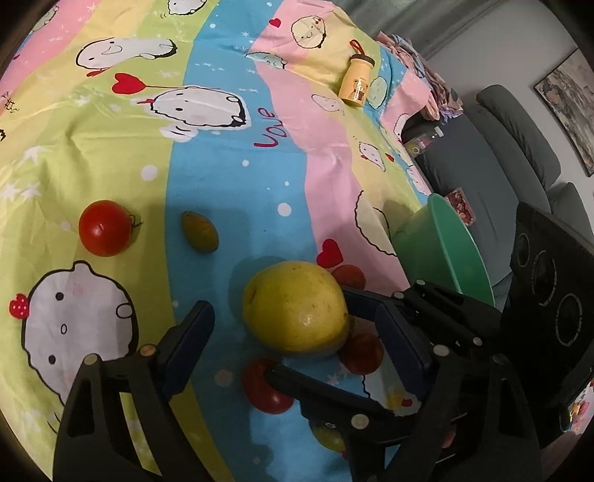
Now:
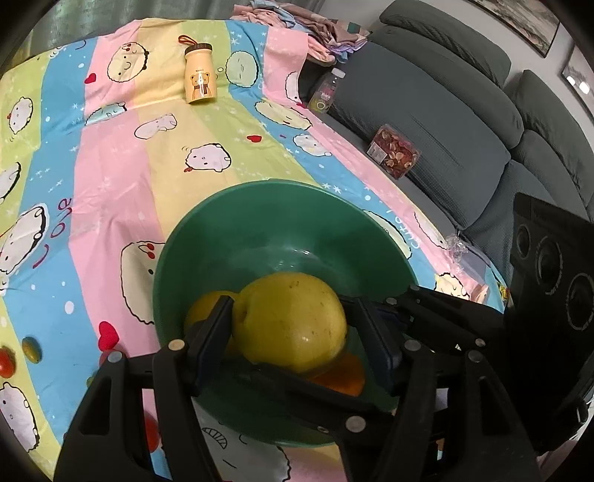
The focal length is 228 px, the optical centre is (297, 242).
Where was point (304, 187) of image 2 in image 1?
[455, 214]
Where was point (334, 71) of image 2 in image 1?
[437, 128]
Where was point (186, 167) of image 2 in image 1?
[362, 154]
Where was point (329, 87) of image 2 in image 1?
[428, 139]
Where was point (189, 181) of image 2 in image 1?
[368, 167]
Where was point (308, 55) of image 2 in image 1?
[425, 107]
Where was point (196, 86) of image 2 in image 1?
[355, 89]
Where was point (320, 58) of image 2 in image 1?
[432, 114]
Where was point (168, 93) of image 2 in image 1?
[321, 78]
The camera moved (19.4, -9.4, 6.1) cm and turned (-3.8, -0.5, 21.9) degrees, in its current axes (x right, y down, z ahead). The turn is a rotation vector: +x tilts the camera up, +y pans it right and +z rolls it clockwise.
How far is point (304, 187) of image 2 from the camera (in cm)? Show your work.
In image 1: (455, 214)
Lens distortion: too large to triangulate
Estimated depth ≈ 20.9 cm
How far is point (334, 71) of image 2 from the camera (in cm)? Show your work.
In image 1: (437, 128)
Lens distortion: too large to triangulate
Estimated depth ≈ 51.6 cm
